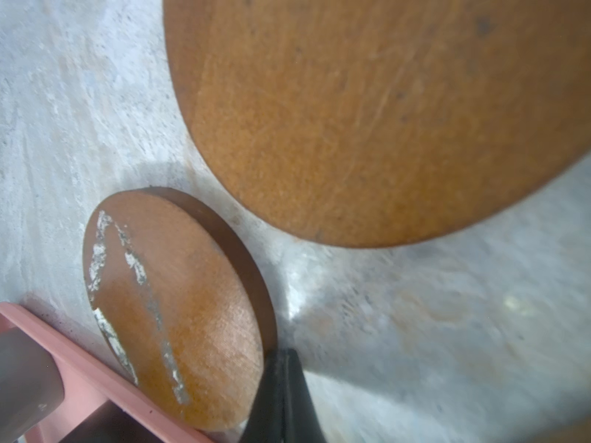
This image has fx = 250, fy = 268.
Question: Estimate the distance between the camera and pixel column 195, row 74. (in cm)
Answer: 7.2 cm

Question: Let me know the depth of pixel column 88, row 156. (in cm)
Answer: 11.9 cm

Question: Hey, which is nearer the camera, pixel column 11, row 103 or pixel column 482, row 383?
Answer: pixel column 482, row 383

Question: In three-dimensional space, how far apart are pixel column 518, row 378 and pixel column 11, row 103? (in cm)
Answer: 25.6 cm

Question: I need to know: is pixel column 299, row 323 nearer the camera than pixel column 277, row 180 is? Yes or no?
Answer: no

